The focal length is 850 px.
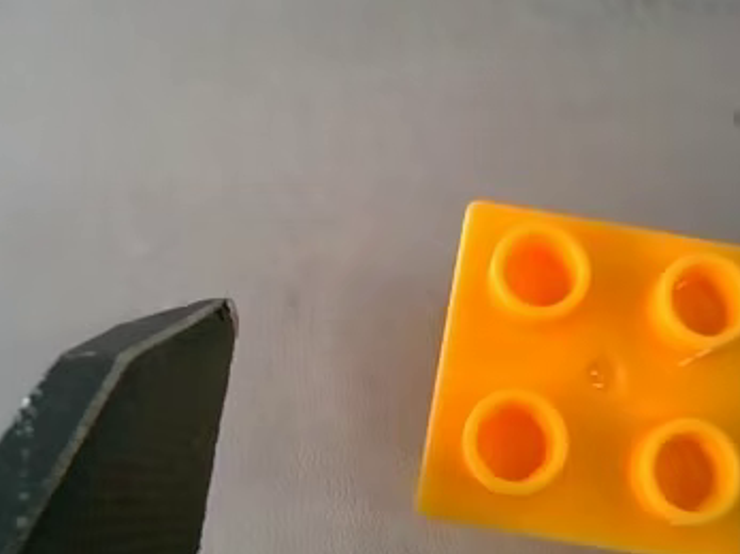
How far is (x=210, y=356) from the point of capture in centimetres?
9.5

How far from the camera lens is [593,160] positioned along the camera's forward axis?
0.413 ft

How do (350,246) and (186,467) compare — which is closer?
(186,467)

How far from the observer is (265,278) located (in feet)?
0.406

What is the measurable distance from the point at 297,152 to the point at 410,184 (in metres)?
0.018

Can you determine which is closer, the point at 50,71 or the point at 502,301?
the point at 502,301

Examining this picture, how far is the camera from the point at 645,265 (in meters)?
0.095

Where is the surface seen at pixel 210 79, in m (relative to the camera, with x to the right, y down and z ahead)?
(-0.025, -0.031, 0.135)

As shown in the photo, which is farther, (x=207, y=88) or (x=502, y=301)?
(x=207, y=88)

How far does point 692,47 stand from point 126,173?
91 mm

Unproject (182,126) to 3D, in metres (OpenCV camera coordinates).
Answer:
(-0.028, -0.023, 0.132)

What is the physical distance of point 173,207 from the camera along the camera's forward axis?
5.06 inches

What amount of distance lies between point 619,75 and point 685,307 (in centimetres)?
5.1

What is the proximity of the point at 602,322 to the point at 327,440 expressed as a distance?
0.139ft

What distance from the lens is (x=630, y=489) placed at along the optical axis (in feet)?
0.288

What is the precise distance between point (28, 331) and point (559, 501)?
79 mm

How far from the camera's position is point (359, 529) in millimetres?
112

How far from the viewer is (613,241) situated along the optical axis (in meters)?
0.095

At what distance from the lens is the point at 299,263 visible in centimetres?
12.4

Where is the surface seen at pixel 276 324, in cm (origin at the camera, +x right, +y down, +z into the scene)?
(-1.3, 0.7, 12.1)

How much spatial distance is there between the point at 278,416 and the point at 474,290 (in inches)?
1.44
